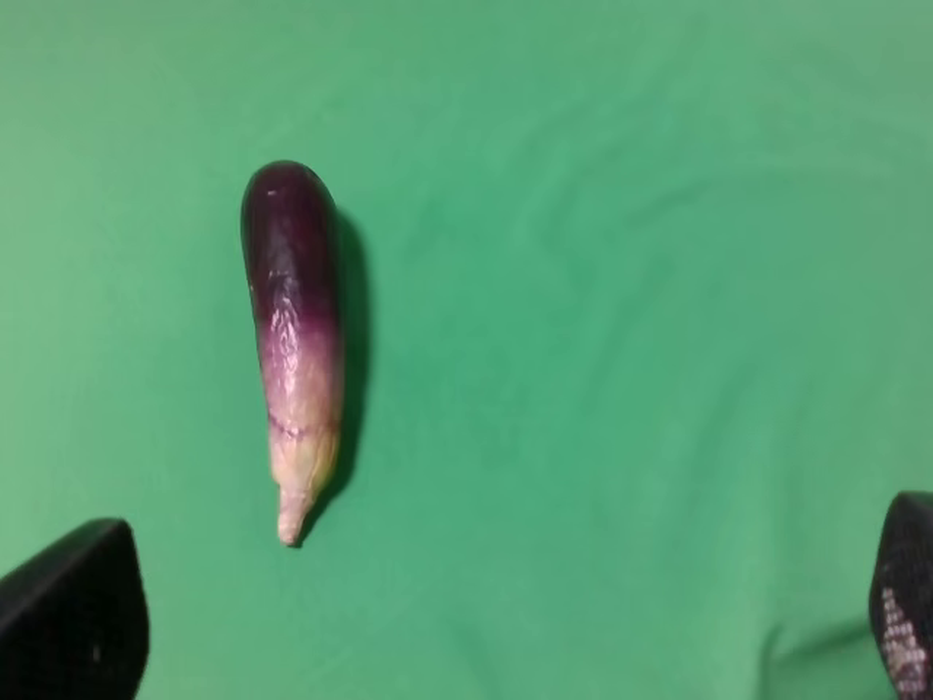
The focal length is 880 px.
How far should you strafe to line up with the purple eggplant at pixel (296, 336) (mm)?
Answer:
Just about 73 mm left.
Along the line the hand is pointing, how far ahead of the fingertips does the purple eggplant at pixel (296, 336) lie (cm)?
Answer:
I'd say 22.5 cm.
